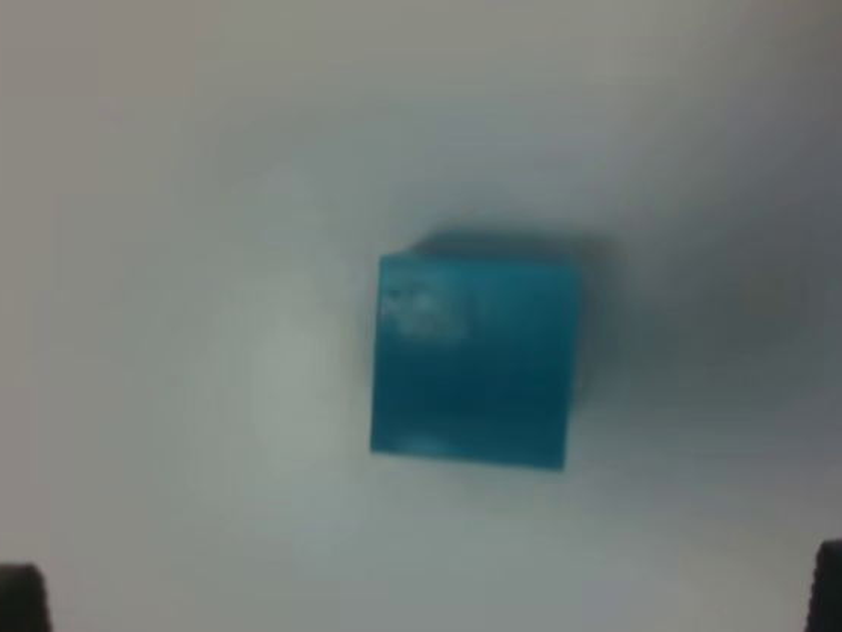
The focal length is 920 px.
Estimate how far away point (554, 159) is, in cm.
22.9
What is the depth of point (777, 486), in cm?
22.8
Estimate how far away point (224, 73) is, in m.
0.240
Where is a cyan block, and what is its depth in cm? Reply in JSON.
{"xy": [476, 331], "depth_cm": 18.9}
